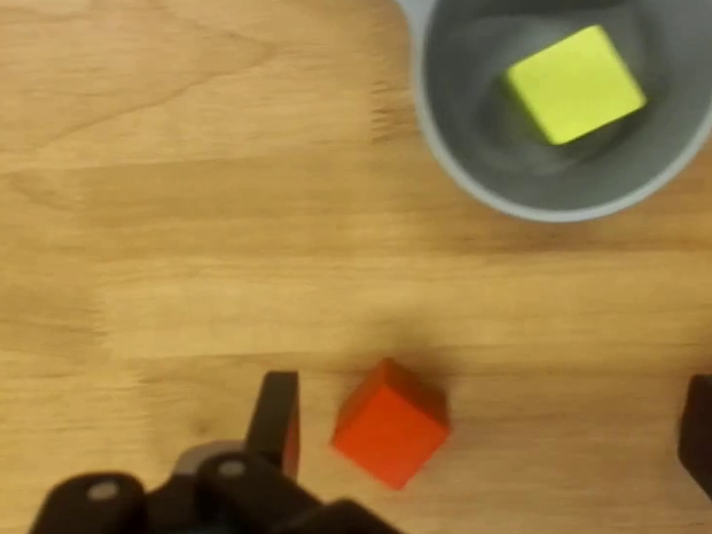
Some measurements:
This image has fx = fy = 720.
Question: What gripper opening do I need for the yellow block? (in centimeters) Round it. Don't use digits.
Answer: Three centimetres

